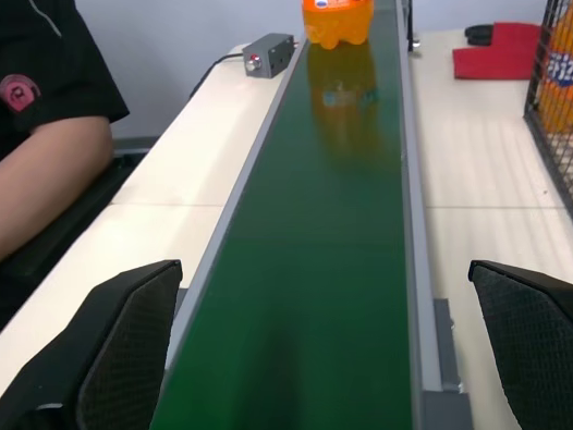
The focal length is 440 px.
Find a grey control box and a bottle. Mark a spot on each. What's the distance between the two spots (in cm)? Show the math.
Grey control box: pixel (268, 56), depth ~ 52.2 cm
Bottle: pixel (338, 1), depth ~ 36.1 cm
Gap in the image plane ~ 6.9 cm
Depth gap = 52.2 - 36.1 = 16.1 cm
Distance = sqrt(gap in the image plane**2 + depth gap**2) = sqrt(6.9**2 + 16.1**2) = 17.5 cm
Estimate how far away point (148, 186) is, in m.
0.414
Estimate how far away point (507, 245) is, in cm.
26.6
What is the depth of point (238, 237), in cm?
19.6
